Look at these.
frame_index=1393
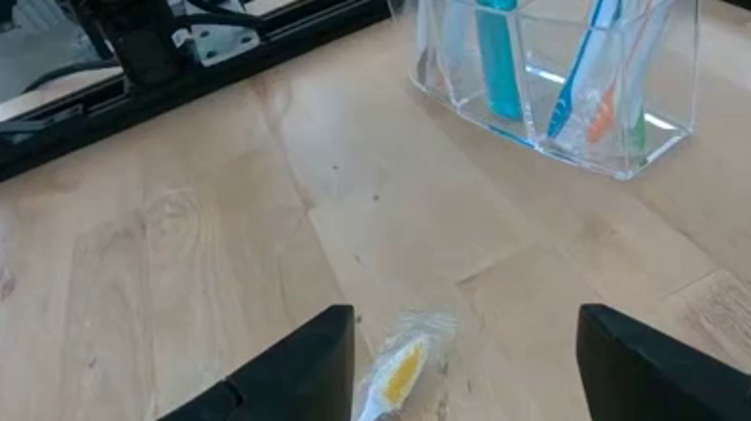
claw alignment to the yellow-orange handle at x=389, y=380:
0.7 in left, 3.0 in down.
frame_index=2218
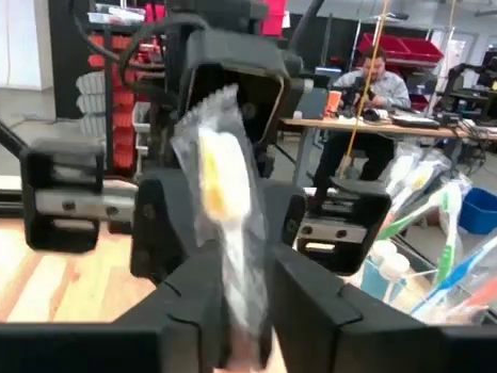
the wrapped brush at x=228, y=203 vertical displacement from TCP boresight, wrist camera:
0.6 in up.
